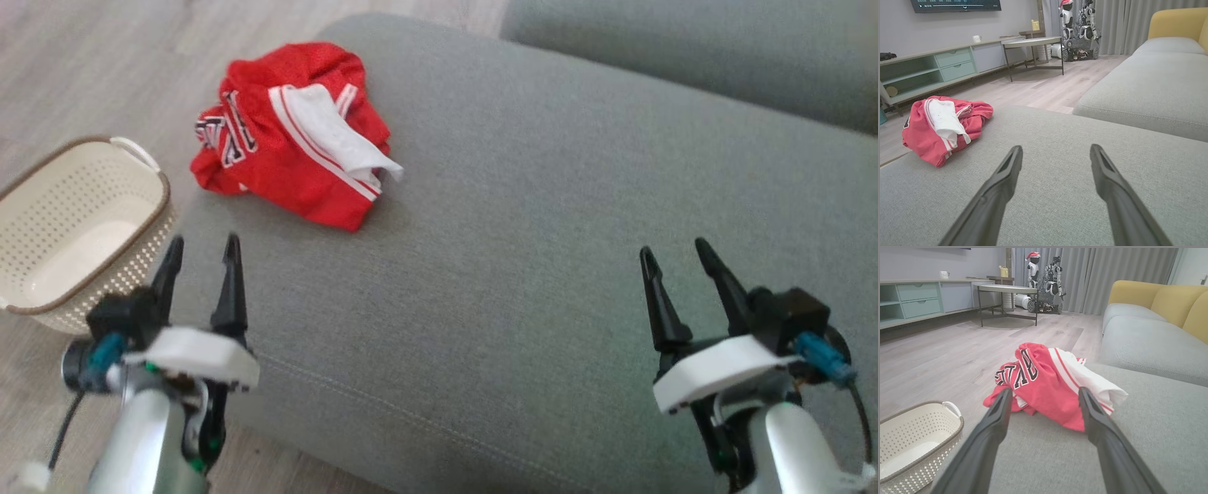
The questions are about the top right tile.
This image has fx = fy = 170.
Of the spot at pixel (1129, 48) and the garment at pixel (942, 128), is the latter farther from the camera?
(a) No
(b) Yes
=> (a) No
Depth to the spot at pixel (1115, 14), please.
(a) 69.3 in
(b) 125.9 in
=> (b) 125.9 in
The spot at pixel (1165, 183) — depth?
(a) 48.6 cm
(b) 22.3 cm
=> (b) 22.3 cm
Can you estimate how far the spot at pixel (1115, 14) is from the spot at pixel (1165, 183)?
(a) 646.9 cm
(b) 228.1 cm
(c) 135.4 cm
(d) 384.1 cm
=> (d) 384.1 cm
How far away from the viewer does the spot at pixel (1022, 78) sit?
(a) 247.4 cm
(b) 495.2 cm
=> (a) 247.4 cm
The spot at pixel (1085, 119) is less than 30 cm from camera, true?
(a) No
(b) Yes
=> (a) No
